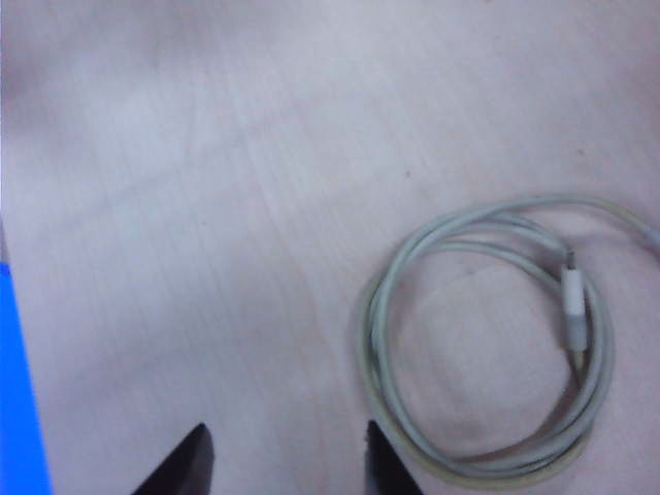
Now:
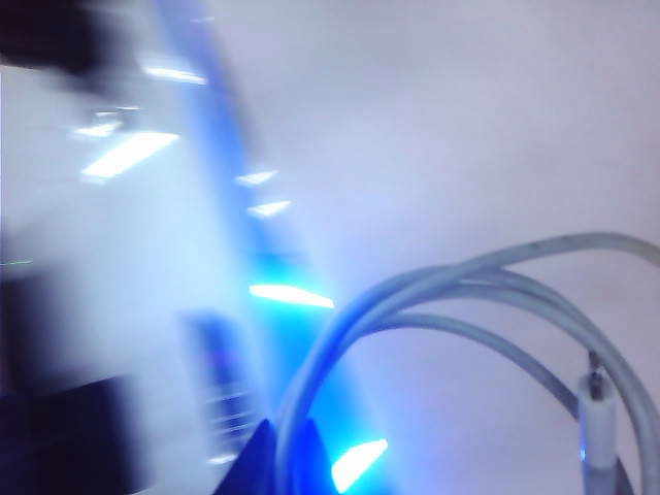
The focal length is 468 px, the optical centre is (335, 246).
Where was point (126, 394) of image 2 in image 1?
out of view
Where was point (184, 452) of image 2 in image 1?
out of view
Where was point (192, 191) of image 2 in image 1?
out of view
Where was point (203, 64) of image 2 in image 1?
out of view
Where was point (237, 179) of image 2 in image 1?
out of view
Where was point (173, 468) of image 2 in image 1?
out of view
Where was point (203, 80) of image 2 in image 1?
out of view
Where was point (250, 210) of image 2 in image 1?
out of view
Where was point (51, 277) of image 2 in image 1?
out of view
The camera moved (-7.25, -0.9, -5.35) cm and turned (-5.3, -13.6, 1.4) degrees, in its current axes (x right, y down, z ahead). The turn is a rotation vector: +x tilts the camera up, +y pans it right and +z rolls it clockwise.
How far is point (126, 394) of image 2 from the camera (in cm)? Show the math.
In image 1: out of view, so can't triangulate
Depth by eye ~ 35.2 cm
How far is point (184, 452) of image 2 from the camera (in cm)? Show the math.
In image 1: out of view, so can't triangulate
Depth by eye ~ 33.0 cm
